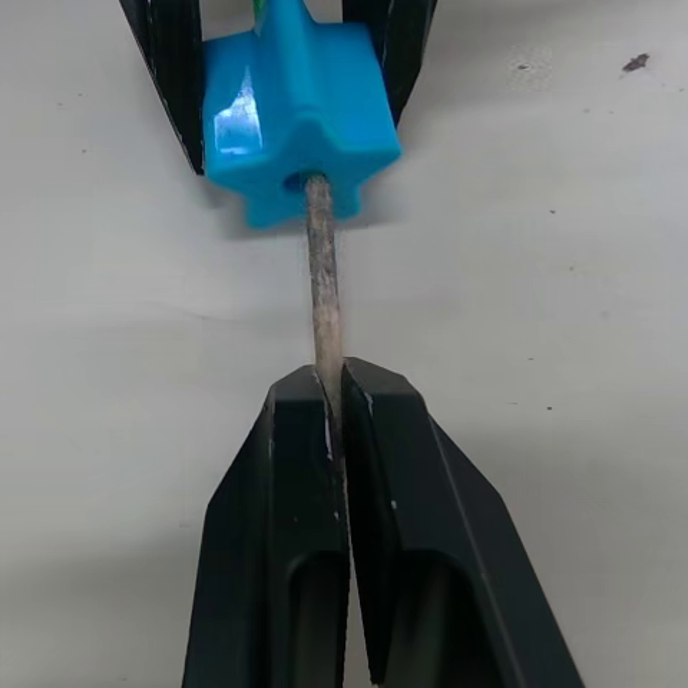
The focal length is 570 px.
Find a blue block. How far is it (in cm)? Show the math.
Pixel: (294, 103)
Opposite edges: (204, 121), (386, 99)
Apparent size = √((386 − 204)² + (121 − 99)²) = 183 px
Real size ≈ 3.0 cm
Depth = focal length × real size / apparent size = 570 × 3.0 / 183 = 9.3 cm
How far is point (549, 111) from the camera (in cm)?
11.5
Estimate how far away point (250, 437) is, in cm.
8.1
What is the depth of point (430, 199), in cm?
10.9
